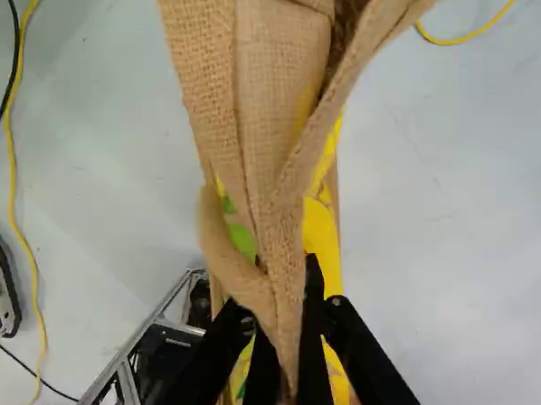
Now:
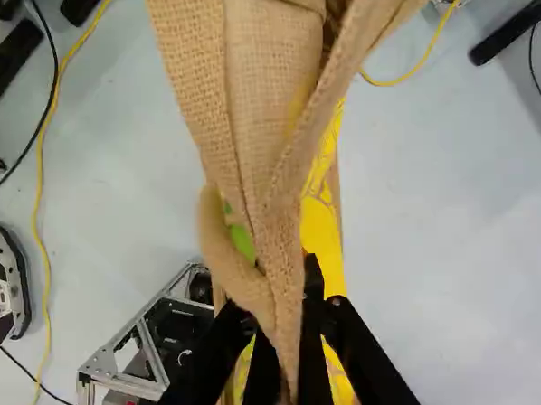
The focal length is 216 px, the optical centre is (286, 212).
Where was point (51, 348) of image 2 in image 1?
[47, 346]
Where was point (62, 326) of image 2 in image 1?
[57, 325]
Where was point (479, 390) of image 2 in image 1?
[503, 400]
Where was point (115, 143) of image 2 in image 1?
[94, 120]
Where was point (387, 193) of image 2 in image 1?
[433, 188]
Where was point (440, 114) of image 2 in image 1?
[513, 87]
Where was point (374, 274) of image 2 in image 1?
[405, 283]
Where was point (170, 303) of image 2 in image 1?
[163, 331]
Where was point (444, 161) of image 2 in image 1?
[510, 150]
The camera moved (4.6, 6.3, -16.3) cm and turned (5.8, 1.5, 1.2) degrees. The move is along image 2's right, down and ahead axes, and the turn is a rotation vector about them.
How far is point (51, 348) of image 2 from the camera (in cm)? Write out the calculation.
In image 1: (47, 346)
Lens distortion: too large to triangulate
Depth by eye ≈ 102.0 cm
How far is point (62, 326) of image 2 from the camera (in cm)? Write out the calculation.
In image 1: (57, 325)
Lens distortion: too large to triangulate
Depth by eye ≈ 99.4 cm
